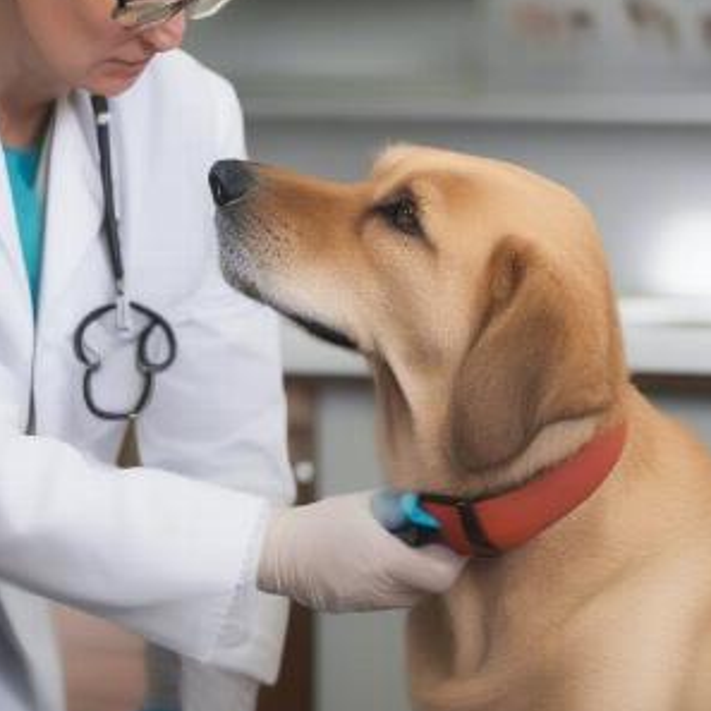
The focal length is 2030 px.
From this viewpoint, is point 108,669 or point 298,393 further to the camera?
point 298,393

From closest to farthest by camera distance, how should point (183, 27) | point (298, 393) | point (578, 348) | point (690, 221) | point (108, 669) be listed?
point (578, 348) < point (183, 27) < point (108, 669) < point (298, 393) < point (690, 221)

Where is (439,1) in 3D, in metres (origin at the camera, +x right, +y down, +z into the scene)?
(0.14, -0.59, 3.41)

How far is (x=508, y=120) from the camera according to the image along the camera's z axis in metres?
3.42

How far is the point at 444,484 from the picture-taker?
48.1 inches

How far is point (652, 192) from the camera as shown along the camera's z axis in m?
3.40

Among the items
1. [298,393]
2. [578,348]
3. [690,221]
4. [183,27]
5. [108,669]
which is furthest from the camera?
[690,221]

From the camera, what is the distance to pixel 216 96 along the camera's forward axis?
1624 mm

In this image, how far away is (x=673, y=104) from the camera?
322 centimetres

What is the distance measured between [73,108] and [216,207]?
12.9 inches

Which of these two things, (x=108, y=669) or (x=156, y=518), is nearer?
(x=156, y=518)

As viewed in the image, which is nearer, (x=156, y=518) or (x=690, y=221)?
(x=156, y=518)

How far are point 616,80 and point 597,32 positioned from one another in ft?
0.27

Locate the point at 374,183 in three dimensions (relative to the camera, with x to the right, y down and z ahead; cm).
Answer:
(1, -11, 131)

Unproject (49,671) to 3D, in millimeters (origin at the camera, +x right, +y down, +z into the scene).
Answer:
(-253, 260, 1670)

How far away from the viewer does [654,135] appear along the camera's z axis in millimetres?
3379

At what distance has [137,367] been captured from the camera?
61.5 inches

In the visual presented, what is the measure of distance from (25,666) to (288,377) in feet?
3.46

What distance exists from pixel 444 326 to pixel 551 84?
213 centimetres

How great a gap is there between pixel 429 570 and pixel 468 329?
0.15 metres

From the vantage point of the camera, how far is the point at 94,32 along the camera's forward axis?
1.36m

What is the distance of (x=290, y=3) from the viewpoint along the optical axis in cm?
346

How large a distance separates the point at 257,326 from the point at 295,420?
103 centimetres
